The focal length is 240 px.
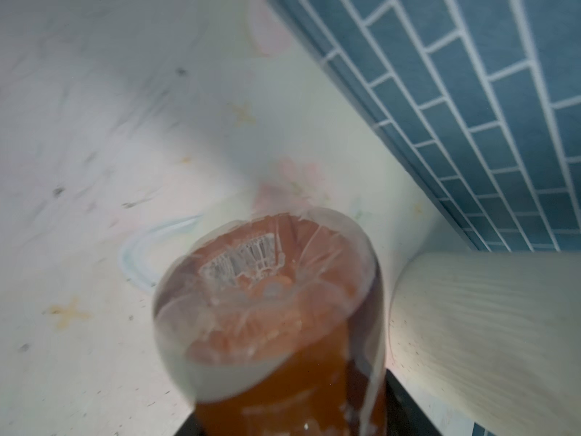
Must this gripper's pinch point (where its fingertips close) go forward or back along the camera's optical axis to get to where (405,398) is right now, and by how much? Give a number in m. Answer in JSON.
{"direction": "back", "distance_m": 0.021}

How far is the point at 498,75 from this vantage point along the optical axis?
25.2cm

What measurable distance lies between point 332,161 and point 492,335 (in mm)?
269

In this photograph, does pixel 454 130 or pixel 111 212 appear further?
pixel 454 130

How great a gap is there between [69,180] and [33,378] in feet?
0.439

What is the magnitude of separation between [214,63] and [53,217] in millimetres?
179

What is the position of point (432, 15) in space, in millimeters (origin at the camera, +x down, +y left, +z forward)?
(-180, -136, 236)

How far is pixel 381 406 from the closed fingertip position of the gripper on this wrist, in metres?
0.038

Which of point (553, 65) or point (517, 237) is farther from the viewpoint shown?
point (517, 237)

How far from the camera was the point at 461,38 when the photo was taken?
0.791 ft

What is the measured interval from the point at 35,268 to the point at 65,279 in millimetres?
18

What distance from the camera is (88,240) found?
197 millimetres

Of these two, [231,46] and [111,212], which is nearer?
[111,212]

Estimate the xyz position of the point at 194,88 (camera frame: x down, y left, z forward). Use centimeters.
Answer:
(-11.0, 8.7, 23.8)

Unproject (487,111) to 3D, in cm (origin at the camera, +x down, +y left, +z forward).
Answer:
(-12.0, -23.9, 28.8)

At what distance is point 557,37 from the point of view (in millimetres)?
207

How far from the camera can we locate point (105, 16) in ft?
0.681

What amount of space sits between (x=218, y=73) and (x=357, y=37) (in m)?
0.165

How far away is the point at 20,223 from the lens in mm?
179

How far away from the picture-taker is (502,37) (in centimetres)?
22.5

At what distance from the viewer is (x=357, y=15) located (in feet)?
0.888

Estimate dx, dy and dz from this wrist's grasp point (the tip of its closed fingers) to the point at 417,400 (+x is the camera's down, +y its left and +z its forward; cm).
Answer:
(26.1, -23.1, 32.8)

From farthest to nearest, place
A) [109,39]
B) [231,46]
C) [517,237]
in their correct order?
[517,237] → [231,46] → [109,39]

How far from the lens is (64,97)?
7.63 inches

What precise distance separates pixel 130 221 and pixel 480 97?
0.384 m

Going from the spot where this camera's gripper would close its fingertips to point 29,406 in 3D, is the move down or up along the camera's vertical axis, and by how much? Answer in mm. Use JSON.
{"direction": "down", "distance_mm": 68}

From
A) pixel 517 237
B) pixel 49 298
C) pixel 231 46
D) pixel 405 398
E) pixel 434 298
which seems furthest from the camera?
pixel 517 237
